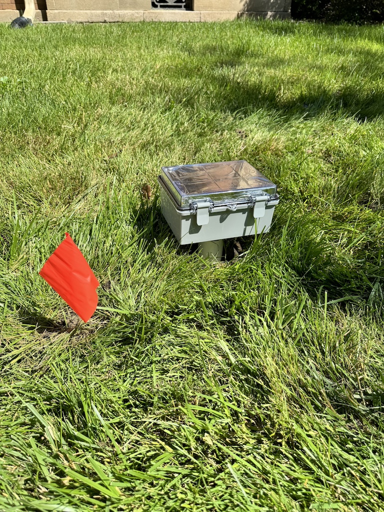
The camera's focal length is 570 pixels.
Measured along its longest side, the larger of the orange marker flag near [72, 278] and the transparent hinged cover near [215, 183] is the transparent hinged cover.
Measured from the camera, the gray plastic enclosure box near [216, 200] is 117.7 cm away.
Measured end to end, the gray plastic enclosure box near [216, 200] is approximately 25.1 cm.
